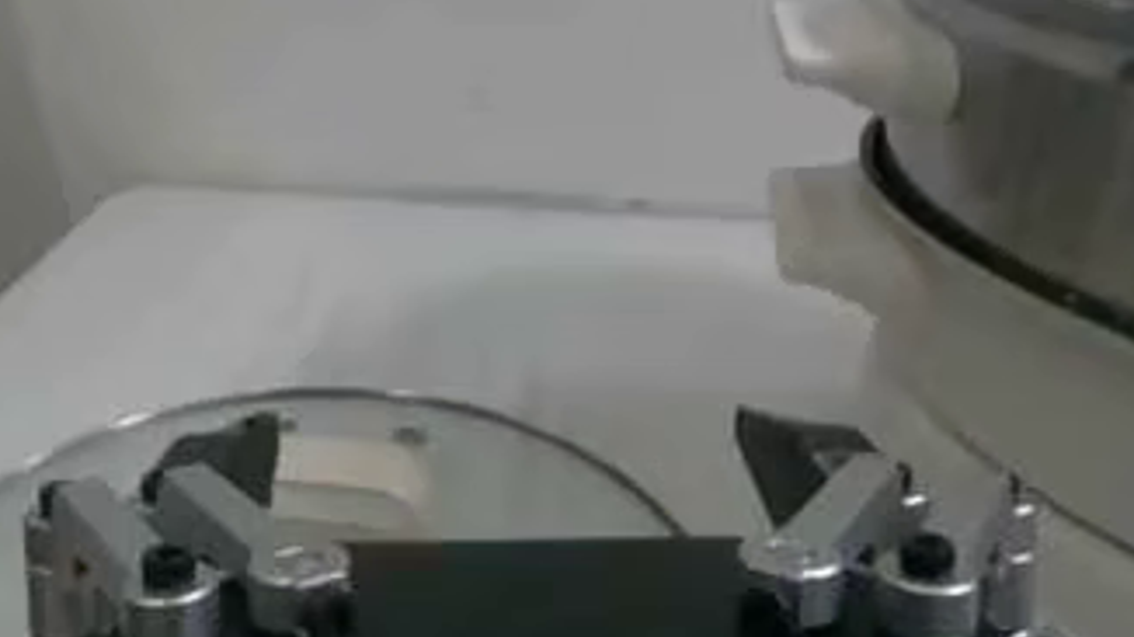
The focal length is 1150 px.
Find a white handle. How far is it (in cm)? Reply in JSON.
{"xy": [864, 46], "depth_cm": 31.3}
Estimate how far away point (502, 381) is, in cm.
52.2
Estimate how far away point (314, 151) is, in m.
0.731
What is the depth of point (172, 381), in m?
0.518
